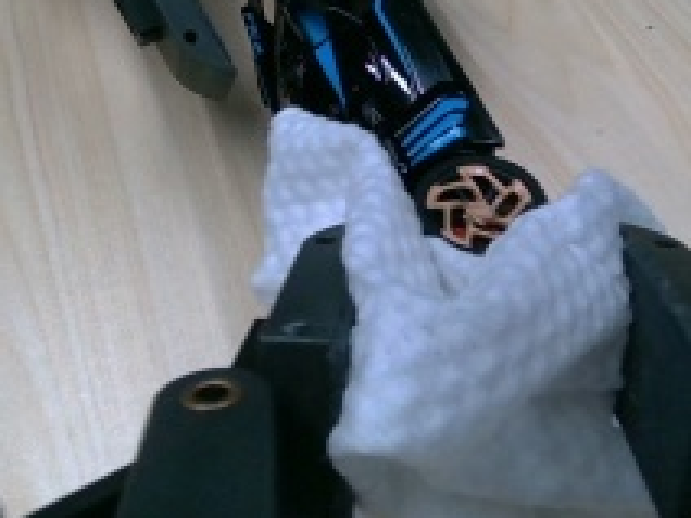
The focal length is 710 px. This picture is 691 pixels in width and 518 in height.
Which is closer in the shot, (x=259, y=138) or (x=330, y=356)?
(x=330, y=356)

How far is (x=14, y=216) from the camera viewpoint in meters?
0.199

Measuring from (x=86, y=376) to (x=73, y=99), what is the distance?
0.096 m

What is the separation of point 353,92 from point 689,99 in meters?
0.117

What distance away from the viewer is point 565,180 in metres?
0.194

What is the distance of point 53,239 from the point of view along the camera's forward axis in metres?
0.194

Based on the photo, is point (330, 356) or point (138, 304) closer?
point (330, 356)

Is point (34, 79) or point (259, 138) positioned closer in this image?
point (259, 138)

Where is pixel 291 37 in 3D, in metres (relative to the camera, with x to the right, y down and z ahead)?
(-0.012, -0.052, 0.166)

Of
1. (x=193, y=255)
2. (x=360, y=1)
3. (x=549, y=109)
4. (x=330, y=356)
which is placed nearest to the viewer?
(x=330, y=356)

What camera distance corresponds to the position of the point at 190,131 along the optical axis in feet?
0.700

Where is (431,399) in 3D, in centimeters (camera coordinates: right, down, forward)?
(0.9, 1.4, 7.0)

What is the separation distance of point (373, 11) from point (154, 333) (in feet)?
0.302

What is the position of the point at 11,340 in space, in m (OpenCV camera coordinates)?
(-0.079, 0.019, 0.178)

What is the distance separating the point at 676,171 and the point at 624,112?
0.026 m

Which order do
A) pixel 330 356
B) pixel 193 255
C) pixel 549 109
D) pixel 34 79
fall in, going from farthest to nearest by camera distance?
1. pixel 34 79
2. pixel 549 109
3. pixel 193 255
4. pixel 330 356

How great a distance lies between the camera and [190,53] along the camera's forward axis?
0.524 feet

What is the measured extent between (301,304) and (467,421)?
2.1cm

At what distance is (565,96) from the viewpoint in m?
0.212

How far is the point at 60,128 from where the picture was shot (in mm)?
217

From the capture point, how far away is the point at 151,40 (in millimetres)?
167

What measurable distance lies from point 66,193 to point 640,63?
7.03 inches

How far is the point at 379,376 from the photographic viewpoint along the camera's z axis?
7.0cm
